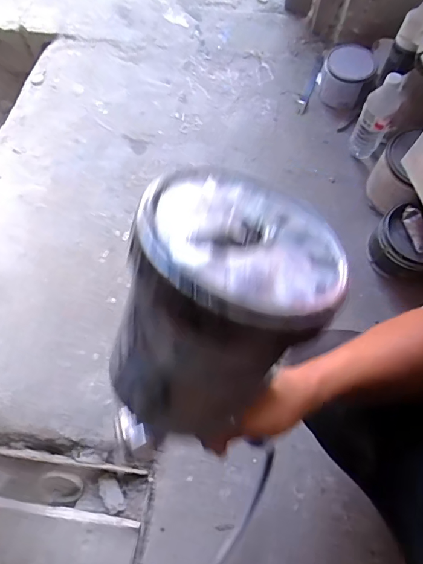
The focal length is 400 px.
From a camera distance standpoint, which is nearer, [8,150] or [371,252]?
[371,252]

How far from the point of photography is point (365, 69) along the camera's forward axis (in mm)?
1047

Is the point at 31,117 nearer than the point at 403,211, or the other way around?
the point at 403,211

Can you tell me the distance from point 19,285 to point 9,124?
479 mm

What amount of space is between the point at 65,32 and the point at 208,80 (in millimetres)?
464

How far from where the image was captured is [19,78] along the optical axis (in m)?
1.32

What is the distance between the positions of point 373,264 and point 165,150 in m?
0.58

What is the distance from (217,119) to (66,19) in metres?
0.60

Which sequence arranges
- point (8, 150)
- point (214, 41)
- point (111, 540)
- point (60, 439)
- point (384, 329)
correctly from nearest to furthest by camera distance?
point (384, 329), point (111, 540), point (60, 439), point (8, 150), point (214, 41)

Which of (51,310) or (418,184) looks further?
(51,310)

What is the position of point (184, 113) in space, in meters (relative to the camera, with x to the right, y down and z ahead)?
(-0.073, -0.445, 1.057)

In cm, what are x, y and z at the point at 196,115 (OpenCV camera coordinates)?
(-3.9, -43.7, 104.8)

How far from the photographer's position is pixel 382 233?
0.84 meters

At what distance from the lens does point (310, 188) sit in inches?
38.94

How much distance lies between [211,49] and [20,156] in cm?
61.4

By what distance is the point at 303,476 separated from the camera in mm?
739

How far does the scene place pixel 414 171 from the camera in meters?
0.73

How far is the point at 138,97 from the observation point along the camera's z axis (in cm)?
107.6

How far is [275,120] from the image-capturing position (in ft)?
3.43

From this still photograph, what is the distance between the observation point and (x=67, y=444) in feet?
2.54

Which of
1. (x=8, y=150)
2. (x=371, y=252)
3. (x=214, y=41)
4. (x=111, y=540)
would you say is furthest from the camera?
(x=214, y=41)

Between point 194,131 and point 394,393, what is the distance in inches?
33.46

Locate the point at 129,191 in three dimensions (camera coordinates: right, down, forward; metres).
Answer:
(-0.200, -0.221, 0.978)
